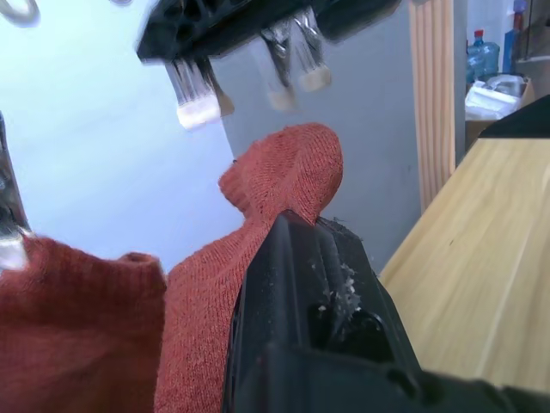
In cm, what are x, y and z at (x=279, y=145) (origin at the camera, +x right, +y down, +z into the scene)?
(0.2, -2.2, 12.6)

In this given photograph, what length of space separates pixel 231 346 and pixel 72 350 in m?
0.082

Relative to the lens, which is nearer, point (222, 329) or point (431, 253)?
point (222, 329)

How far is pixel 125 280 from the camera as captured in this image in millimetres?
118

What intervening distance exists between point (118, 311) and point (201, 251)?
0.124 feet

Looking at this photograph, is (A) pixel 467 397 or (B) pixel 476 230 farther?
(B) pixel 476 230

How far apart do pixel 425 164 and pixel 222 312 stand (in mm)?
491

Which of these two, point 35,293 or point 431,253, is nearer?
point 35,293

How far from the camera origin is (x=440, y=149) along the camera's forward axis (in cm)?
47.0

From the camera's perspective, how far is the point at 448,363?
0.232 m

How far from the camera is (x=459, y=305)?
0.264 meters

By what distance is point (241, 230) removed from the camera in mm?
116

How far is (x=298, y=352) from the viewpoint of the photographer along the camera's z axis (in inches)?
2.00

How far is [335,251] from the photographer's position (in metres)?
0.072

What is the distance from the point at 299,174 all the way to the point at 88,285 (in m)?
0.079

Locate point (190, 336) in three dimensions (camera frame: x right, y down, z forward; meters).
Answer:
(-0.020, 0.032, 0.082)

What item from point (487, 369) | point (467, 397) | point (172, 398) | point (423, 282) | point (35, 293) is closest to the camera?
point (467, 397)

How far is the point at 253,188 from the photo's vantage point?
0.120 meters

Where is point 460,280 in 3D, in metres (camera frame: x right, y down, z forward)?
(0.157, 0.063, 0.283)

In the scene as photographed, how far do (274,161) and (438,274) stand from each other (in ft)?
0.798

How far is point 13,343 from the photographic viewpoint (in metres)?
0.106

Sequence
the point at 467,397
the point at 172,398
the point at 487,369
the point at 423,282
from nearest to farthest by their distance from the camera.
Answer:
the point at 467,397 < the point at 172,398 < the point at 487,369 < the point at 423,282
